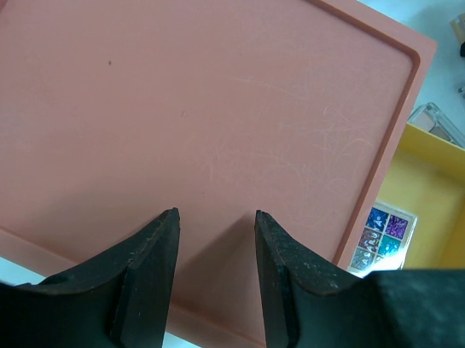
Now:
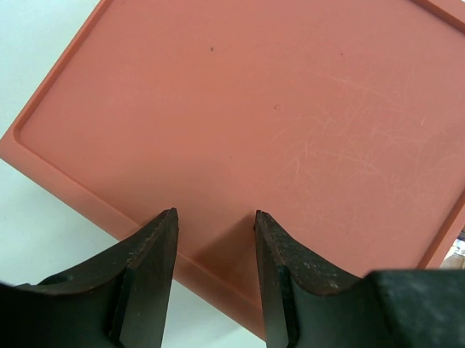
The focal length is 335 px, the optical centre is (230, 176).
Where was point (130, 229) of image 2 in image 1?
moved
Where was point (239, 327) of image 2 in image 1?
out of view
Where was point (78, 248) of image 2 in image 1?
out of view
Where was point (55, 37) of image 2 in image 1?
out of view
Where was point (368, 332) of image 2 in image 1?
on the gripper
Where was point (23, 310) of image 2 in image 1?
on the gripper
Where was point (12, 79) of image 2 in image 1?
out of view
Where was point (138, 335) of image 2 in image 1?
on the gripper
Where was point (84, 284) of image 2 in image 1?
on the gripper
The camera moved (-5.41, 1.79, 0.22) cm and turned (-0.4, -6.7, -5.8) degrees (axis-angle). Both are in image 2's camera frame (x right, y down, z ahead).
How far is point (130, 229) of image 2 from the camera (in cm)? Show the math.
Match in image 1: it moved, so can't triangulate
Depth by eye ≈ 14.9 cm
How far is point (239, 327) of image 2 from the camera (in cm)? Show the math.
Match in image 1: out of view, so can't triangulate
Depth by eye ≈ 28.7 cm
